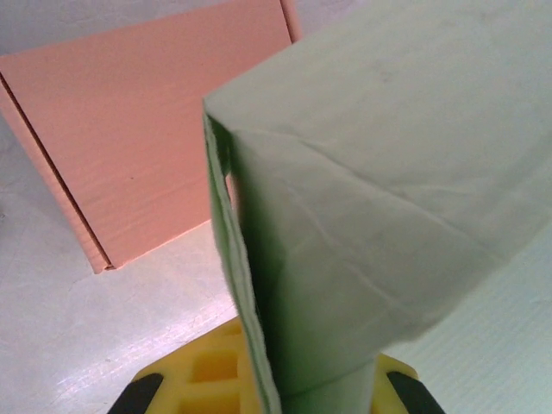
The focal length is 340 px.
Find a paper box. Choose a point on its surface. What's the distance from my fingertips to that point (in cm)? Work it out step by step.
Where the fingertips would meet: pixel (273, 336), depth ≈ 9.3 cm
Paper box: pixel (102, 108), depth ≈ 15.3 cm
Forward = object depth − fingertip depth = 15.3 − 9.3 = 6.0 cm
Right of the fingertips ≈ -7.8 cm
Down from the fingertips ≈ -8.1 cm
Straight-line distance = √(forward² + right² + down²) = √(6.0² + (-7.8)² + (-8.1)²) = 12.7 cm
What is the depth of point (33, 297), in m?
0.188
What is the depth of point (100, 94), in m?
0.152
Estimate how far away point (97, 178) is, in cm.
15.7
